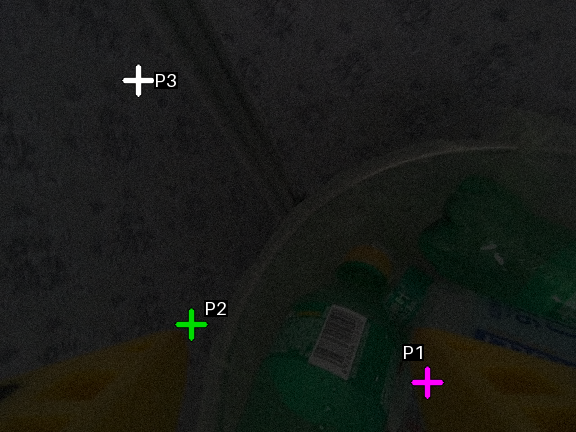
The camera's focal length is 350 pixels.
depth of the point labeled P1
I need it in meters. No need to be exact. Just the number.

0.08

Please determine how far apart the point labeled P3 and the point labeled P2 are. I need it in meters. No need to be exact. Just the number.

0.27

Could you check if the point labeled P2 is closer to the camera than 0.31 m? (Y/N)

N

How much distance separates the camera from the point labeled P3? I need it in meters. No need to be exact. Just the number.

0.30

